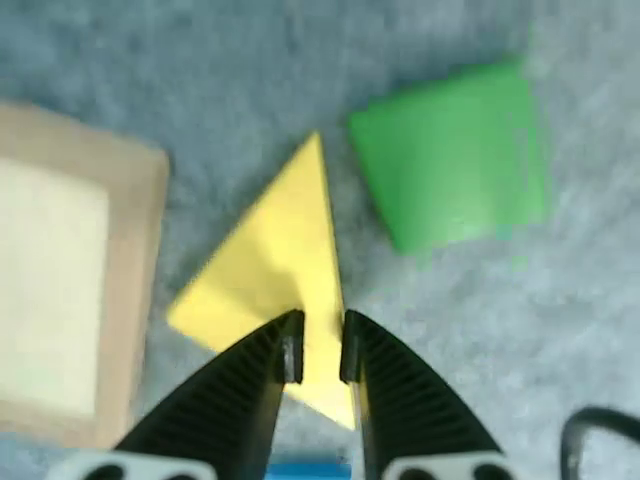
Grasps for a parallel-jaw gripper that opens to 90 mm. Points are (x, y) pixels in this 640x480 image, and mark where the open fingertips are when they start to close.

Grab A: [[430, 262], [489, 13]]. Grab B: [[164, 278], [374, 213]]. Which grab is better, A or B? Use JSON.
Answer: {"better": "A", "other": "finger_hits_object"}

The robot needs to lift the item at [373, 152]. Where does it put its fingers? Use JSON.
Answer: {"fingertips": [[322, 199], [602, 120]]}

